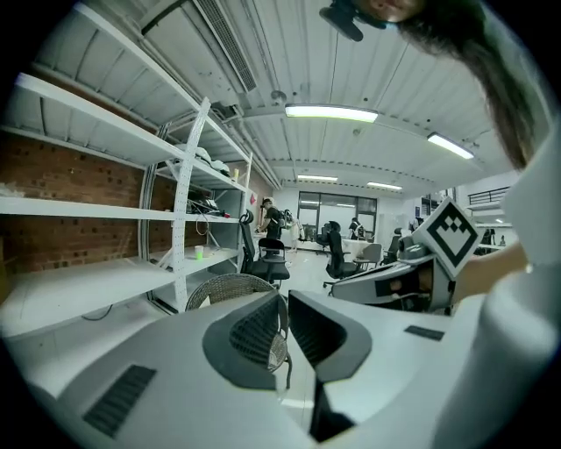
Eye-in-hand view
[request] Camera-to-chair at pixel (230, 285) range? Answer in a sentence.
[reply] The photo places the chair at pixel (230, 285) at a depth of 0.75 metres.
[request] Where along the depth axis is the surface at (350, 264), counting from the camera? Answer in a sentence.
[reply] The camera is separated from the surface at (350, 264) by 1.89 metres.
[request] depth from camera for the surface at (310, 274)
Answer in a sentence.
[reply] Relative to the camera, the surface at (310, 274) sits at a depth of 2.77 metres.
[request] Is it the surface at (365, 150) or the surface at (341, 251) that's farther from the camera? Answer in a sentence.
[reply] Of the two, the surface at (365, 150) and the surface at (341, 251), the farther is the surface at (365, 150).
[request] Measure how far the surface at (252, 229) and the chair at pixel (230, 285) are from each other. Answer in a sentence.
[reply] The surface at (252, 229) and the chair at pixel (230, 285) sit about 1.36 metres from each other.
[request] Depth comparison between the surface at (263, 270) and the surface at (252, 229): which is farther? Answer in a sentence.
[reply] Between the surface at (263, 270) and the surface at (252, 229), the object deeper in the scene is the surface at (252, 229).
